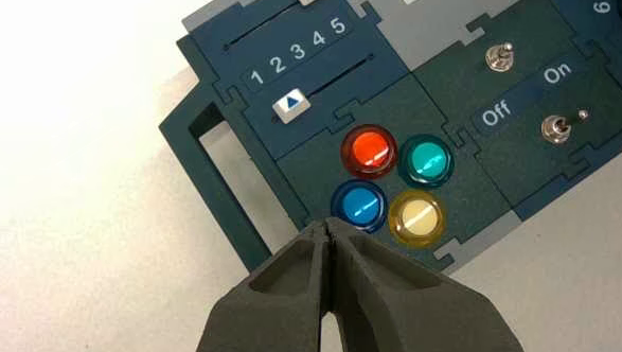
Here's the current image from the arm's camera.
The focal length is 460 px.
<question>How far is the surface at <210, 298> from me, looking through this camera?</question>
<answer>35cm</answer>
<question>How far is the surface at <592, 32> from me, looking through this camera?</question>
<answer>29cm</answer>
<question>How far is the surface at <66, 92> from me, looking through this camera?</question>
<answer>37cm</answer>
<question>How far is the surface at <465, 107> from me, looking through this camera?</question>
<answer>28cm</answer>
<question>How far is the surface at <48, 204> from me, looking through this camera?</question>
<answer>36cm</answer>
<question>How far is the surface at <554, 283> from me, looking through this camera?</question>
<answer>35cm</answer>
